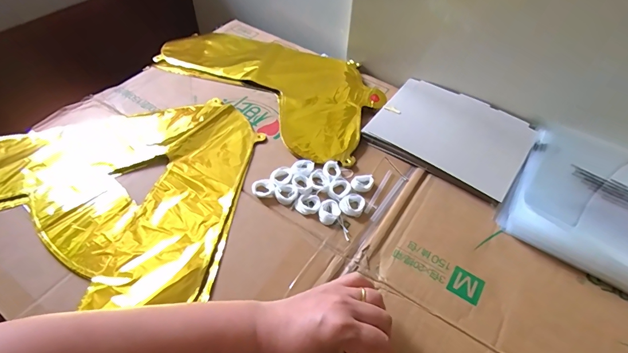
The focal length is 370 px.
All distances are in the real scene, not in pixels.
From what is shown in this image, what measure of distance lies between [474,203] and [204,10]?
3.201ft

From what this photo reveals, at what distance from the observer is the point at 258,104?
0.587 metres

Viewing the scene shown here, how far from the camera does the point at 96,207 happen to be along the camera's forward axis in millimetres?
441

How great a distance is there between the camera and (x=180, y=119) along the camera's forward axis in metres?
0.540

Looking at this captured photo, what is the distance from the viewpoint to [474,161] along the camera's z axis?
1.682 feet

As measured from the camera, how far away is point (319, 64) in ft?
2.162

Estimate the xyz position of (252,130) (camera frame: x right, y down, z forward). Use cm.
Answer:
(-9.1, -6.8, 54.3)

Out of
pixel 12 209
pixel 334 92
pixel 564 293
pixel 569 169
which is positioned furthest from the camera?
pixel 334 92

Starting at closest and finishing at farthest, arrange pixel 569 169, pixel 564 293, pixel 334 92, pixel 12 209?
pixel 564 293 < pixel 12 209 < pixel 569 169 < pixel 334 92

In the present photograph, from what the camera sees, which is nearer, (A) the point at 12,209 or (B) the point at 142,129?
(A) the point at 12,209

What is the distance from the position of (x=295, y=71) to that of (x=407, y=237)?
34.9 cm

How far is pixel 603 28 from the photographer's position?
61.5 cm

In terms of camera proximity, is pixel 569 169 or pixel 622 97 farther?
pixel 622 97

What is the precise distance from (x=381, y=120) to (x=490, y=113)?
172 mm

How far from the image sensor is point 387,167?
50.6cm

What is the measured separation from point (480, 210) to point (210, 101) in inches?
16.51

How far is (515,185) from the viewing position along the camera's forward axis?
0.474 meters

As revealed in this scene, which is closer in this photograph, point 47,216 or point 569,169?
point 47,216

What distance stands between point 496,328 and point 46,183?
0.547 meters

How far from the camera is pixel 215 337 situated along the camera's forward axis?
0.298m

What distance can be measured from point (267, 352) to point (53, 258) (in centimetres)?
26.9

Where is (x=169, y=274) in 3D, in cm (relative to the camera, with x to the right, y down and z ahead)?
(-15.3, 10.3, 38.8)

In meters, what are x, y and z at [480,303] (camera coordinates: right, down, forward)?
(0.174, 0.132, 0.383)
